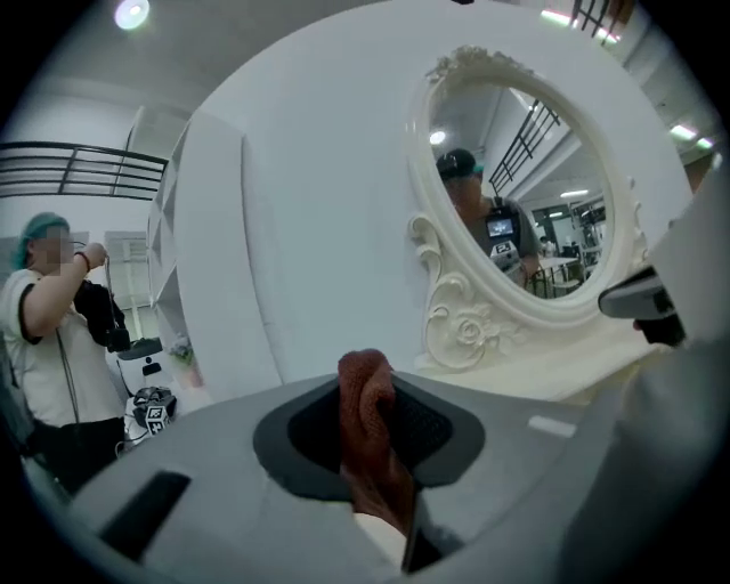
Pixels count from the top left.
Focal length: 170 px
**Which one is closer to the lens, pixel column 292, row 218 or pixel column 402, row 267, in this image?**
pixel column 402, row 267

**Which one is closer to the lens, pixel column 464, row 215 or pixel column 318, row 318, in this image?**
pixel column 464, row 215

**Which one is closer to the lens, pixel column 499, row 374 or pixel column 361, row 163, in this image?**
pixel column 499, row 374

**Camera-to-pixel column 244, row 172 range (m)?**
around 0.536 metres

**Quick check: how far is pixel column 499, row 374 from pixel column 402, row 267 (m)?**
around 0.299 metres

